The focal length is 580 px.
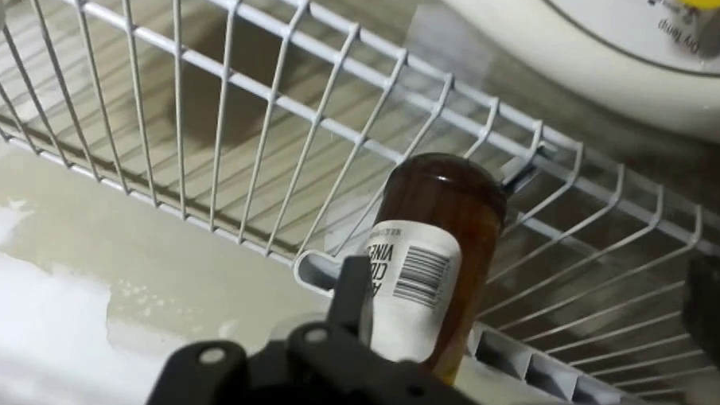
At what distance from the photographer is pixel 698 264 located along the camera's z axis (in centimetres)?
14.4

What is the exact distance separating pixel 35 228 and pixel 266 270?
190mm

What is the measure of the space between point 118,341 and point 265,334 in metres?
0.116

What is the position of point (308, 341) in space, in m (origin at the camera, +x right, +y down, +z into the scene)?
(-0.010, 0.027, 0.114)

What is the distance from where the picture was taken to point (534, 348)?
48.0 centimetres

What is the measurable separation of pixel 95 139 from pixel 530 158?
16.72 inches

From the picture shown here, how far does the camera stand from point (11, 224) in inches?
20.16

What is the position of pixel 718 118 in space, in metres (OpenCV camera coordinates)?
(0.276, -0.065, 0.425)

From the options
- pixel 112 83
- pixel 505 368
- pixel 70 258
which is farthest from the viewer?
pixel 112 83

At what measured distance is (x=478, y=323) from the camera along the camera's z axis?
1.555 feet

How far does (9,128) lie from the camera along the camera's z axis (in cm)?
52.2

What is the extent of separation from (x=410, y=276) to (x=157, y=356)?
1.061 ft

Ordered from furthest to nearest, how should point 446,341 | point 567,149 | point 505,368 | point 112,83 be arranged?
1. point 112,83
2. point 505,368
3. point 567,149
4. point 446,341

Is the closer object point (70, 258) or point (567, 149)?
point (567, 149)

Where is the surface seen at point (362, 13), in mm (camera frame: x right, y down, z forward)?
(3, -167, 520)

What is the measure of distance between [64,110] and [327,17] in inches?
13.92

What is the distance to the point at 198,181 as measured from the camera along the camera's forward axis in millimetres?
567

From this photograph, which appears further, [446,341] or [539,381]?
[539,381]

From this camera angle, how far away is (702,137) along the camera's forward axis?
45.0 cm

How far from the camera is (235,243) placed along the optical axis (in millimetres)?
550

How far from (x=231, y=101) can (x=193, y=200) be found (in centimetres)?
11.1

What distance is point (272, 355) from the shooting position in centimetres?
12.0

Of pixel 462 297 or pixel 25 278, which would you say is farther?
pixel 25 278
